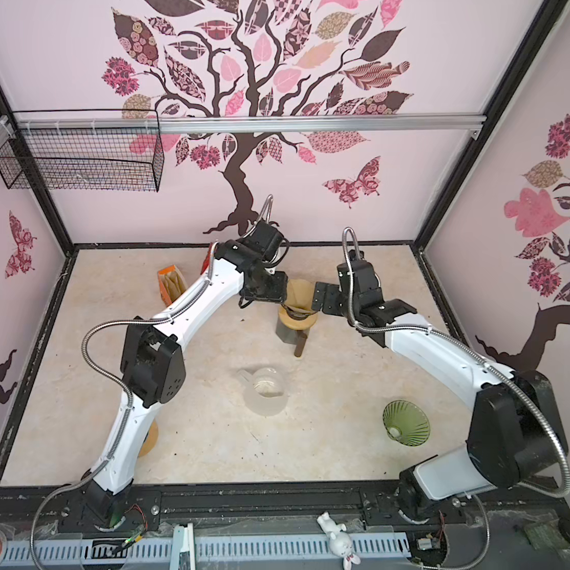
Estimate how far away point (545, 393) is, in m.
0.452
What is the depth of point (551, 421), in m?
0.453
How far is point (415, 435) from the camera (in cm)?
80.5
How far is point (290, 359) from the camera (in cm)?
97.2
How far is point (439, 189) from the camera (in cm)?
113.7
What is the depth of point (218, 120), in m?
0.949
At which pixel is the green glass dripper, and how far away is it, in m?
(405, 422), 0.844 m
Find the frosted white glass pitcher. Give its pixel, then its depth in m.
(266, 392), 0.916 m
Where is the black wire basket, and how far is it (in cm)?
(61, 151), 96.3 cm
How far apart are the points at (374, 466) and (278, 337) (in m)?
0.367
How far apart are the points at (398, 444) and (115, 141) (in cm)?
96.1
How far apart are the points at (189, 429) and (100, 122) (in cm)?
77.7
